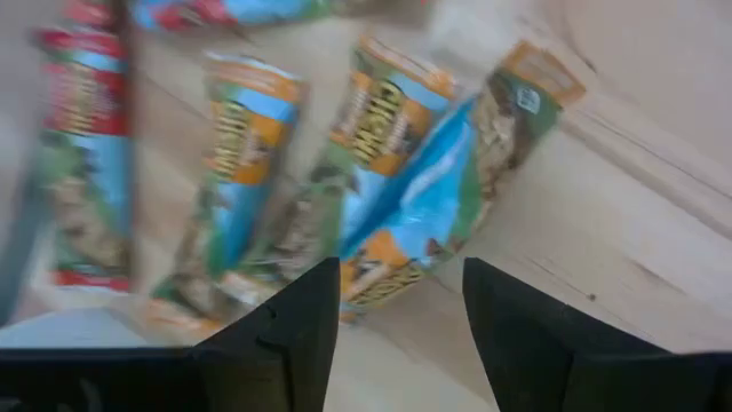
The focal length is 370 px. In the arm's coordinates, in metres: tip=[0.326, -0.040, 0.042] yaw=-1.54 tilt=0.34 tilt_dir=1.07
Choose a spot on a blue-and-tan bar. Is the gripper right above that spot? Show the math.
Blue-and-tan bar: at (430, 188)
Spot straight below the gripper: (422, 240)
Gap right in the picture ≈ 0.003 m
Gap up in the picture ≈ 0.020 m
Picture right, in the arm's axes = (cos(yaw), sin(yaw)) = (cos(-1.54), sin(-1.54)) = (0.031, -1.000)
Picture up, in the arm's axes = (-sin(yaw), cos(yaw)) = (1.000, 0.031)
Move = gap right × picture right + gap up × picture up = 0.003 × (0.031, -1.000) + 0.020 × (1.000, 0.031) = (0.020, -0.002) m
Goal = tip + move = (0.326, -0.040) + (0.020, -0.002) = (0.346, -0.042) m
Length of the move = √(0.020² + (-0.002)²) = 0.02010 m
Lined up (within 0.02 m)? 0.02010 ≥ 0.02, so no
